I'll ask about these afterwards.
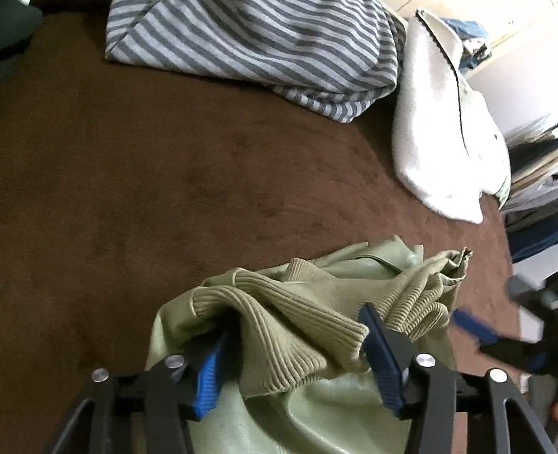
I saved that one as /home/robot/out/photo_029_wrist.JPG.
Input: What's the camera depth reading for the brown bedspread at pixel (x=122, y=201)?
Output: 17.4 centimeters
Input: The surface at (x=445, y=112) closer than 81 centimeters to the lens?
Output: Yes
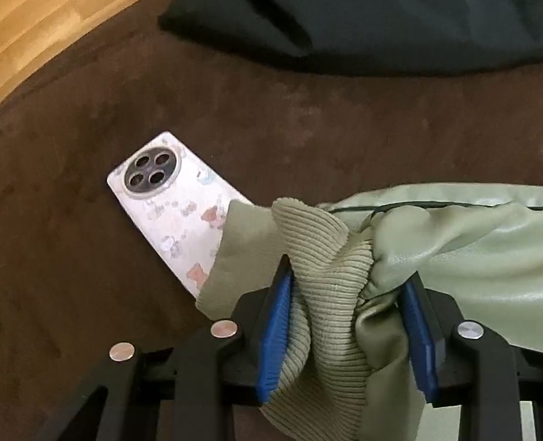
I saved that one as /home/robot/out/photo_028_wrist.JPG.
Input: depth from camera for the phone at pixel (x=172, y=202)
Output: 26.5 centimeters
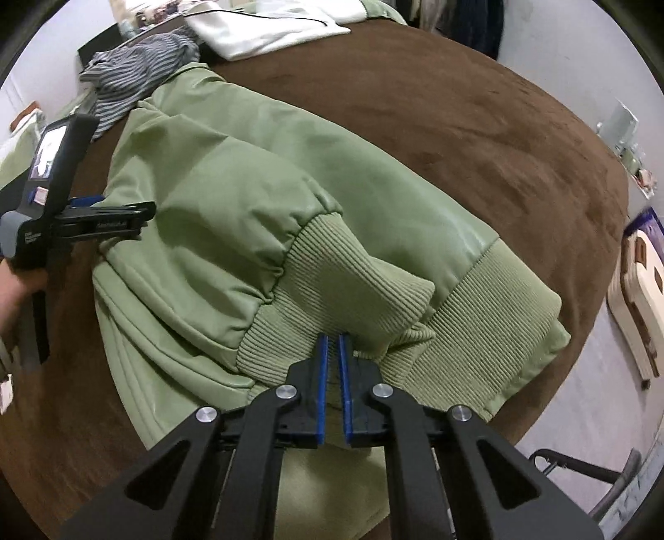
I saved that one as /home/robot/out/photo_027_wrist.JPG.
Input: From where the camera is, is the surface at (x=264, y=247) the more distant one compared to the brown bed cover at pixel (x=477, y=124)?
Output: No
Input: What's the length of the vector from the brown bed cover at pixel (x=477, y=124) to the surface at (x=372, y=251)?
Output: 25.1 centimeters
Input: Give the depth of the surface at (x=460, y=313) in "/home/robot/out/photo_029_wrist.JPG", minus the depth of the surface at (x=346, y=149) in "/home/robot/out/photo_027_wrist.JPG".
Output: 4.2 centimeters
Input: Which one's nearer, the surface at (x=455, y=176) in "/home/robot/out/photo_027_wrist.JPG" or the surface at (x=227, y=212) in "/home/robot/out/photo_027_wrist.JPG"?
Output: The surface at (x=227, y=212) in "/home/robot/out/photo_027_wrist.JPG"
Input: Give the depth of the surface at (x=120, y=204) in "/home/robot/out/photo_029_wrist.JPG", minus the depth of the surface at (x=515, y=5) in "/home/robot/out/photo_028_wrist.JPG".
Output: -10.4 centimeters
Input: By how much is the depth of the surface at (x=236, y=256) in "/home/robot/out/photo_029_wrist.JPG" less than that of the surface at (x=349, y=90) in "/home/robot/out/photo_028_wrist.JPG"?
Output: 10.5 centimeters
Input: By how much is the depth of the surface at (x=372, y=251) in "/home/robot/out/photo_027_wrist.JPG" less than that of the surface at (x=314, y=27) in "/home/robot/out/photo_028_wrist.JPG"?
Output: 15.6 centimeters
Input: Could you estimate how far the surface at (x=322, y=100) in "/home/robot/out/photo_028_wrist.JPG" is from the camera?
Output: 30.8 centimeters
